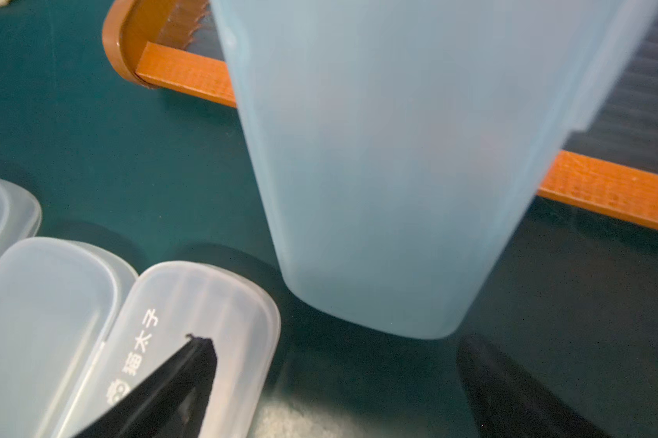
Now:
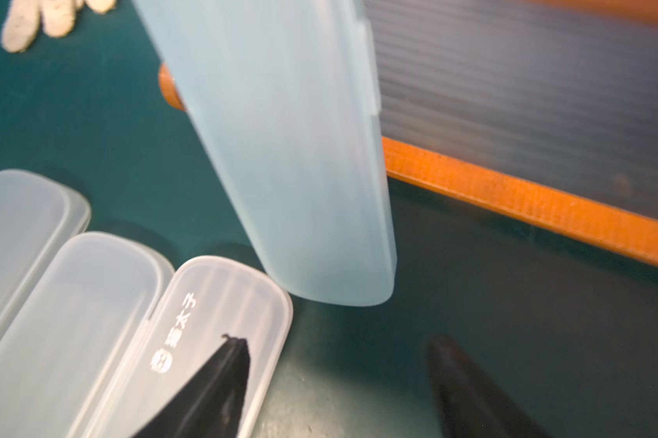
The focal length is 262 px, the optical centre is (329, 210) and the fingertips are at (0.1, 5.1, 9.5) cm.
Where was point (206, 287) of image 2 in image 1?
[173, 300]
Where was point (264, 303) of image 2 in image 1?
[243, 320]
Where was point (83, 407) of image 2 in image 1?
out of view
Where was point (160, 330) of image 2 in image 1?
[117, 354]
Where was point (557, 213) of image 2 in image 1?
[613, 192]
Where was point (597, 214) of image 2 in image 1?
out of view
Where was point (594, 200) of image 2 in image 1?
out of view
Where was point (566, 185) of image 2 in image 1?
[625, 155]
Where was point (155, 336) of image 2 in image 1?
[112, 361]
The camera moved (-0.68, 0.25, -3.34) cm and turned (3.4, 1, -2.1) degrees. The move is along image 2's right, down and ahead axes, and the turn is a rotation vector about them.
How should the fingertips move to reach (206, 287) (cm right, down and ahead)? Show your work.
Match in image 1: (173, 300)
Lens distortion: small
With the camera's turn undone = (173, 300) rotated by (-3.4, -1, 2.1) degrees = (160, 313)
Shift in x = 160 - 206 = -46 px
Pixels from centre = 160 - 329 = -169 px
Depth = (focal length × move right - pixels from centre × move ahead) / shift = (262 × (-0.68) - (-169) × (-3.34)) / (-46) = (-178.16 - 564.46) / (-46) = -742.62 / (-46) = 16.1 cm
Right of the camera ≈ -7.6 cm
Down from the camera ≈ 4.4 cm
From the fingertips = (right, down, depth) - fingertips = (-7.6, 4.4, 16.1) - (0.1, 5.1, 9.5) = (-7.7, -0.7, 6.6) cm
Between the fingers? no
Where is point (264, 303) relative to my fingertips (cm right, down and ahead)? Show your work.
Match in image 1: (243, 320)
Lens distortion: small
With the camera's turn undone = (243, 320) rotated by (-3.4, -1, 2.1) degrees = (231, 336)
Shift in x = 231 - 264 = -33 px
Pixels from centre = 231 - 329 = -98 px
Depth = (focal length × move right - pixels from centre × move ahead) / shift = (262 × (-0.68) - (-98) × (-3.34)) / (-33) = (-178.16 - 327.32) / (-33) = -505.48 / (-33) = 15.3 cm
Right of the camera ≈ -3.9 cm
Down from the camera ≈ 5.1 cm
From the fingertips = (right, down, depth) - fingertips = (-3.9, 5.1, 15.3) - (0.1, 5.1, 9.5) = (-4.0, 0.0, 5.8) cm
Between the fingers? no
